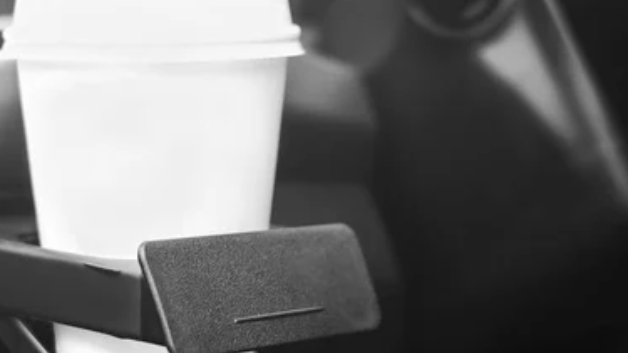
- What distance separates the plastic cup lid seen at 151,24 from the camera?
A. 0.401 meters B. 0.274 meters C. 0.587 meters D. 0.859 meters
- C.
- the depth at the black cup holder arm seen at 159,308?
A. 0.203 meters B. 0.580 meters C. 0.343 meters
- B.
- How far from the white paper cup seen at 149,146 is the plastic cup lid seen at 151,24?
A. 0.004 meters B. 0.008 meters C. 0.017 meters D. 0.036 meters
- D.
